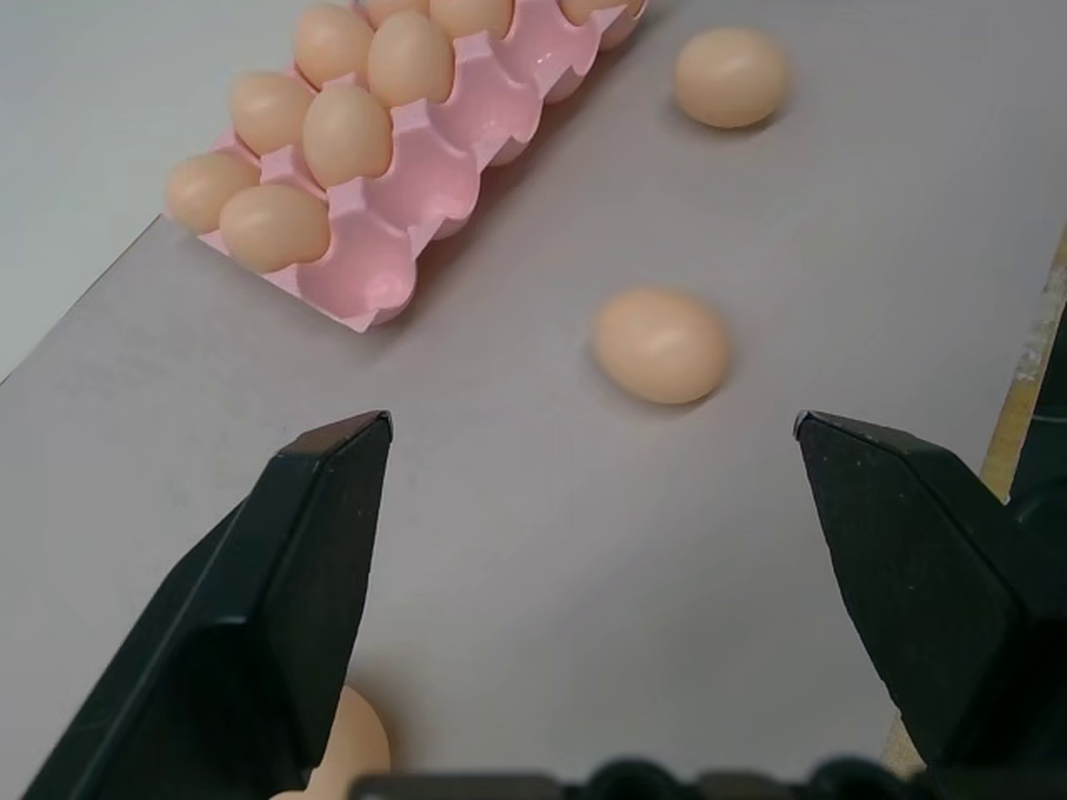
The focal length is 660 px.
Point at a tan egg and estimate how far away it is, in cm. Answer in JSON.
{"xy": [272, 225], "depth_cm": 26.4}
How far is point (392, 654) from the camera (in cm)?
21.9
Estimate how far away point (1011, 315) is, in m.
0.226
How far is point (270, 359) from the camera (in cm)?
28.4
